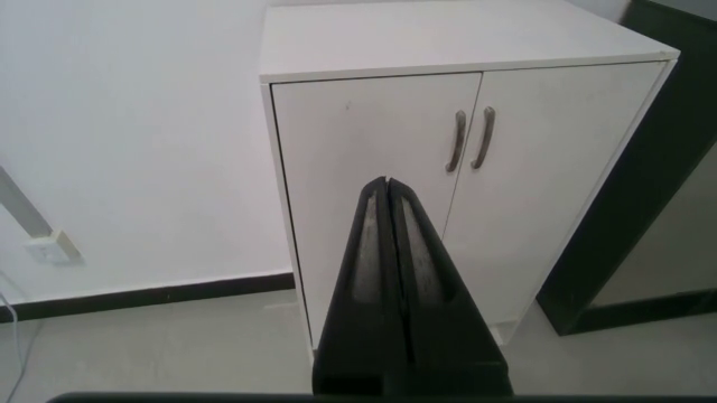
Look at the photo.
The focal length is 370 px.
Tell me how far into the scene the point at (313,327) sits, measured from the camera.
The depth is 67.0 cm.

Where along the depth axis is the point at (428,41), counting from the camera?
The camera is 41.4 cm from the point at (428,41).

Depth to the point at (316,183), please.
It's roughly 44.3 cm from the lens.

